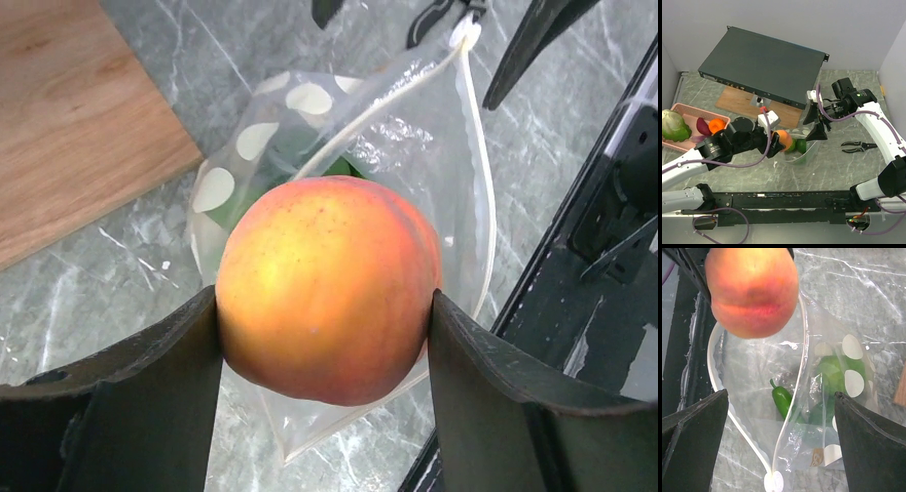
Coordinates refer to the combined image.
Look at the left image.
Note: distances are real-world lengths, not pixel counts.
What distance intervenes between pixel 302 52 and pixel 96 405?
0.43 meters

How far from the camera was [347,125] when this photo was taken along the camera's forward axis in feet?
0.79

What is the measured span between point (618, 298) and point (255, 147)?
35.8cm

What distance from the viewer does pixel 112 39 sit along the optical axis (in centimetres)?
40.4

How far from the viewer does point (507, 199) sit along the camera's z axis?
41.7 centimetres

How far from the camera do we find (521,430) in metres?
0.06

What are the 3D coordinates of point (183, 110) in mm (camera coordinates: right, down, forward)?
(-131, -123, 406)

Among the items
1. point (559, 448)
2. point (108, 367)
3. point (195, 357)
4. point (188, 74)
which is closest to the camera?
point (559, 448)

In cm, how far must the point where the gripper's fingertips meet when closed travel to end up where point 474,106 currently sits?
13.2

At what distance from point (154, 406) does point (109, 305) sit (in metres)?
0.30

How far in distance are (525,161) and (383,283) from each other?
373mm

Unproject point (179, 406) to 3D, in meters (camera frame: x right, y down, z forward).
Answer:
(-0.032, 0.035, 0.097)

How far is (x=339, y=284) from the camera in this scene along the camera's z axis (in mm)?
114

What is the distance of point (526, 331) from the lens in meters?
0.38

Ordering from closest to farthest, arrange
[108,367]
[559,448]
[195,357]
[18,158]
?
1. [559,448]
2. [108,367]
3. [195,357]
4. [18,158]

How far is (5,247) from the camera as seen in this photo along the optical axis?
0.35 m

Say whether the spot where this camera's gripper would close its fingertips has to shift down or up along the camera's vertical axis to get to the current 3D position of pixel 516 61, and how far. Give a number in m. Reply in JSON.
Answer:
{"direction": "up", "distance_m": 0.082}

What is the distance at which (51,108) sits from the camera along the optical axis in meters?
0.38

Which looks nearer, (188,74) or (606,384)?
(606,384)

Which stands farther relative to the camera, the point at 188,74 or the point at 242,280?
the point at 188,74

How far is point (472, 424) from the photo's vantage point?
0.09 m

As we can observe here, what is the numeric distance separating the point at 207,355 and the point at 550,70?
49.2 centimetres

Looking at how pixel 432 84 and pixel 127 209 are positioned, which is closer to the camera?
pixel 432 84

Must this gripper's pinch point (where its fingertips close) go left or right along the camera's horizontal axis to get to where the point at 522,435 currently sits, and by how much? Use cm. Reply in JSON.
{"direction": "right", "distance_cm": 2.7}

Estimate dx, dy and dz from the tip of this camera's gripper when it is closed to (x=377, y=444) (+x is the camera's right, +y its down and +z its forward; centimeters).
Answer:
(3.8, 13.8, 19.7)

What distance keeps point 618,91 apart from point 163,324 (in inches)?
21.30

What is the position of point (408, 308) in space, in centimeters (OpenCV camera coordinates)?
(2.2, 1.7, 12.0)
